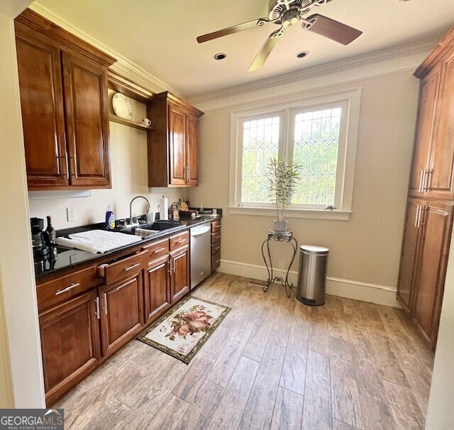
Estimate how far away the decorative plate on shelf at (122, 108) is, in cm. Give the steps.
Endpoints: (115, 92), (130, 120)
True span ≈ 34.6 cm
Span in pixels = √((130 - 115)² + (120 - 92)²) = 32 px
Focal length ≈ 210 px
Depth = focal length · true span / span in pixels = 210 · 34.6 / 32 = 227.1 cm
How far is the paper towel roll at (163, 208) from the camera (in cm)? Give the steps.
Endpoints: (163, 195), (163, 220)
True span ≈ 33.7 cm
Span in pixels = 220 - 195 = 25 px
Depth = focal length · true span / span in pixels = 210 · 33.7 / 25 = 283.1 cm
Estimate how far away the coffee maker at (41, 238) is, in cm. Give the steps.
Endpoints: (38, 217), (41, 258)
True span ≈ 29.8 cm
Span in pixels = √((41 - 38)² + (258 - 217)²) = 41 px
Depth = focal length · true span / span in pixels = 210 · 29.8 / 41 = 152.6 cm
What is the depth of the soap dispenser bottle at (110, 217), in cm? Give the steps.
Endpoints: (110, 205), (110, 229)
True span ≈ 25.7 cm
Span in pixels = 229 - 205 = 24 px
Depth = focal length · true span / span in pixels = 210 · 25.7 / 24 = 224.9 cm
